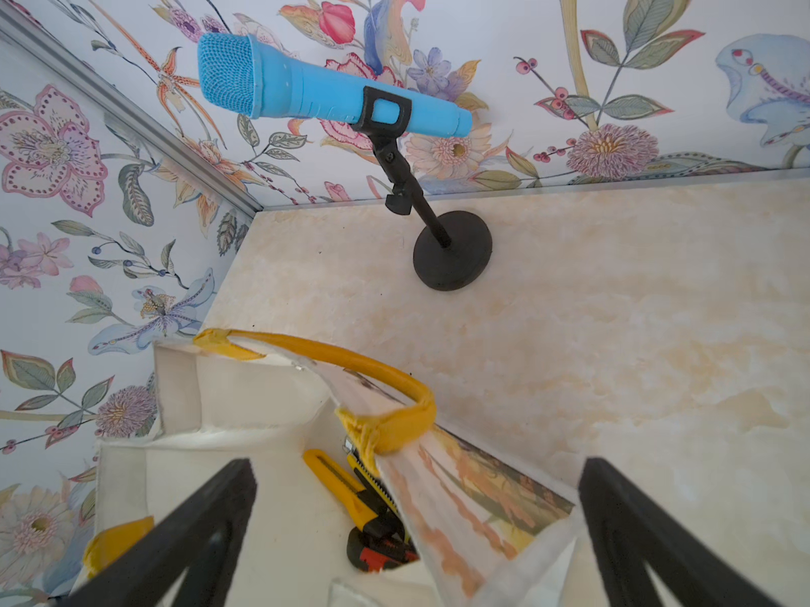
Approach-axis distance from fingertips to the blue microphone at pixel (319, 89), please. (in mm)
227 mm
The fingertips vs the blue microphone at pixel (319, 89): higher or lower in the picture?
lower
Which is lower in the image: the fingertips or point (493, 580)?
point (493, 580)
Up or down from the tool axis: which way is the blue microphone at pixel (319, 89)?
up
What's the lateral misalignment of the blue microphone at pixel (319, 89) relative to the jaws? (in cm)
7.5 cm to the left
